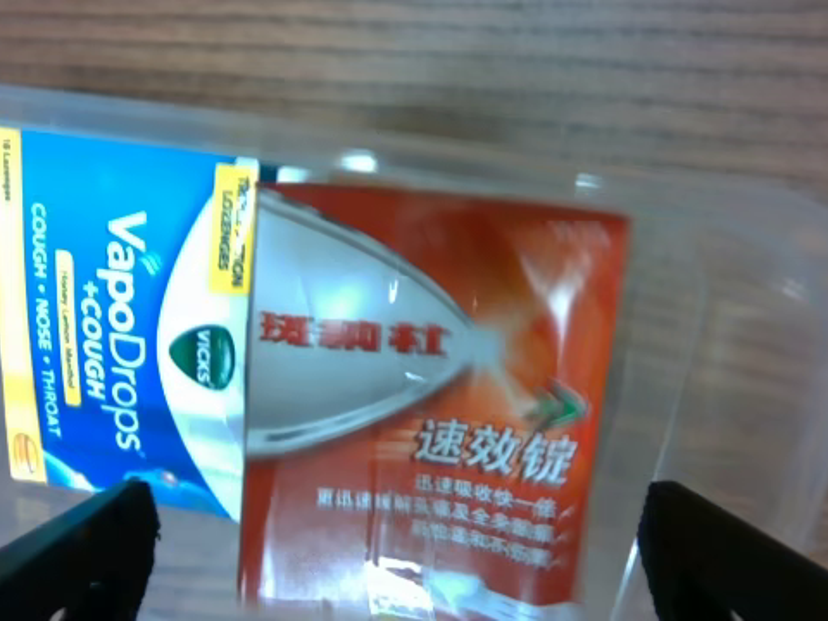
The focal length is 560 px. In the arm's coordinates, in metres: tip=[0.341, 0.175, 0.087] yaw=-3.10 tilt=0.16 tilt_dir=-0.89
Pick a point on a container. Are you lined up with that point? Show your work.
Container: pixel (752, 321)
Where the gripper would land: (398, 459)
Error right in the image ≈ 0.103 m
Error up in the image ≈ 0.007 m
Image right, in the arm's axes = (cos(yaw), sin(yaw)) = (cos(-3.10), sin(-3.10)) = (-0.999, -0.042)
Image up, in the arm's axes = (-sin(yaw), cos(yaw)) = (0.042, -0.999)
Move = error right × image right + error up × image up = 0.103 × (-0.999, -0.042) + 0.007 × (0.042, -0.999) = (-0.103, -0.011) m
New position = tip + move = (0.341, 0.175) + (-0.103, -0.011) = (0.238, 0.164) m
Length of the move = √((-0.103)² + (-0.011)²) = 0.104 m
Lined up (within 0.02 m)? 0.104 ≥ 0.02, so no
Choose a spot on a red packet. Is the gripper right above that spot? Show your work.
Red packet: pixel (435, 318)
Where the gripper would land: (398, 459)
Error right in the image ≈ 0.006 m
Error up in the image ≈ 0.029 m
Image right, in the arm's axes = (cos(yaw), sin(yaw)) = (cos(-3.10), sin(-3.10)) = (-0.999, -0.042)
Image up, in the arm's axes = (-sin(yaw), cos(yaw)) = (0.042, -0.999)
Move = error right × image right + error up × image up = 0.006 × (-0.999, -0.042) + 0.029 × (0.042, -0.999) = (-0.005, -0.029) m
New position = tip + move = (0.341, 0.175) + (-0.005, -0.029) = (0.336, 0.146) m
Length of the move = √((-0.005)² + (-0.029)²) = 0.029 m
Lined up (within 0.02 m)? 0.029 ≥ 0.02, so no
